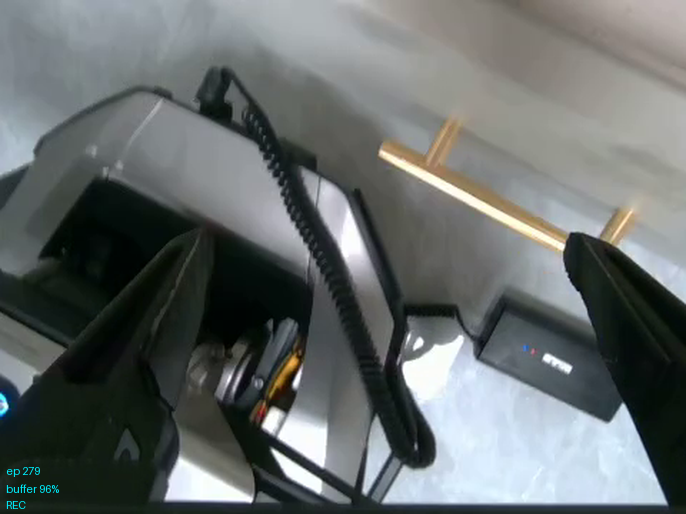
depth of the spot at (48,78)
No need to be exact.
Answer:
Its depth is about 80 cm.
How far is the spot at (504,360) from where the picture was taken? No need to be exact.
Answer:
About 66 cm from the camera.
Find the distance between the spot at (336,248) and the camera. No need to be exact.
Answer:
Somewhere near 46 cm.
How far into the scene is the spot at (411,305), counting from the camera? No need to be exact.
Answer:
About 71 cm from the camera.
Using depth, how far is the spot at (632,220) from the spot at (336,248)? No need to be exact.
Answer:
Around 44 cm.
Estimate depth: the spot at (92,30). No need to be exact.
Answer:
It's roughly 78 cm from the lens.
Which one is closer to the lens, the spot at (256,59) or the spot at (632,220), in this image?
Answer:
The spot at (632,220) is nearer the lens.
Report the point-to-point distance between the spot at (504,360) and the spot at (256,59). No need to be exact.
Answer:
Close to 59 cm.
